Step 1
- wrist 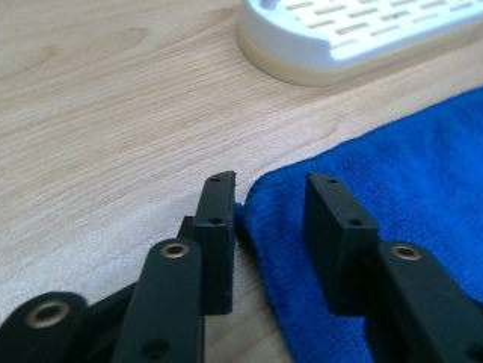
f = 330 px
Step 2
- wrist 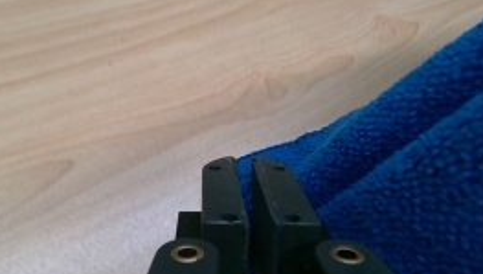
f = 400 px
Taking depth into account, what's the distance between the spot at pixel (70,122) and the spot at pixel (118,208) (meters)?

Straight line: 0.046 m.

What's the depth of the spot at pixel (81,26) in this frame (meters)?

Depth: 0.199 m.

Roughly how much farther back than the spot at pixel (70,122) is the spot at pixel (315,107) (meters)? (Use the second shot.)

It's 0.042 m deeper.

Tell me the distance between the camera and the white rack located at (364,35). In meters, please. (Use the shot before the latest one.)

I'd say 0.158 m.

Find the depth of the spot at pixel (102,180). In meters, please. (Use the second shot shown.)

0.152 m from the camera.

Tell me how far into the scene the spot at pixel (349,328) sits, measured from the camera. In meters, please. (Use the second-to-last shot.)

I'd say 0.085 m.

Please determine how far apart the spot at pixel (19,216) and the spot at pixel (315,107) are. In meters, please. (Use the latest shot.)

About 0.143 m.

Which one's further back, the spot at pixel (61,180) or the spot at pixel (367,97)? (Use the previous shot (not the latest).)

The spot at pixel (367,97) is further.

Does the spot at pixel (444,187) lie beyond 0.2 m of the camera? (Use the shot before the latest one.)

No

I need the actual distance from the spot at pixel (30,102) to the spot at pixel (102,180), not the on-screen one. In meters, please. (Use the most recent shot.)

0.050 m or so.

